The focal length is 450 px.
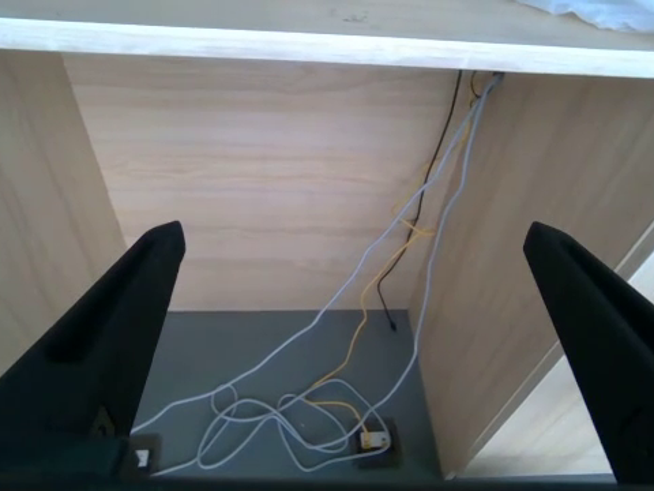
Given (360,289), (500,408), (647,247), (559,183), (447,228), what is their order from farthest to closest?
(360,289) > (447,228) > (500,408) > (559,183) > (647,247)

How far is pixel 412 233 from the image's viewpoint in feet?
3.64

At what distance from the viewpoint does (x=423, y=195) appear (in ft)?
3.36

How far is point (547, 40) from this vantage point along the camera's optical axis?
11.36 inches

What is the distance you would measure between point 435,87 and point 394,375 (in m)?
0.72

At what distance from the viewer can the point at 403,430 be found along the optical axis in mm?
1109

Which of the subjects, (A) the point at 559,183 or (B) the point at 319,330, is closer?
(A) the point at 559,183

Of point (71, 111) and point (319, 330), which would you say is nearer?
point (71, 111)

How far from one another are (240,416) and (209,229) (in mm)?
459

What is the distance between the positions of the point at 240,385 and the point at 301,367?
0.533ft

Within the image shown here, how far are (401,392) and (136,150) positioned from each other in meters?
0.85

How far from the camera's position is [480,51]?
281mm

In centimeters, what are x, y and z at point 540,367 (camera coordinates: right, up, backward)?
(31.5, -18.1, -66.8)

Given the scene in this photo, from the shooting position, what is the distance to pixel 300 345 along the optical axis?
1.23m

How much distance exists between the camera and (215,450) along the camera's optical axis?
104.4cm

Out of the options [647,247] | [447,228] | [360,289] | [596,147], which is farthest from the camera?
[360,289]

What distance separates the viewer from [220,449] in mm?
1047

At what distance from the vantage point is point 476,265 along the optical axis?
878mm

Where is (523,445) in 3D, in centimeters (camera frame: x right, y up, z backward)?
(36.8, -37.4, -84.4)

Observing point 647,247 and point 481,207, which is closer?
point 647,247

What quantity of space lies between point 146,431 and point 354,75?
917 mm

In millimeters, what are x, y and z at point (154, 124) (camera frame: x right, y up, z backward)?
(-330, 230, -869)

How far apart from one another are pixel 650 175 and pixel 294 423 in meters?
0.90
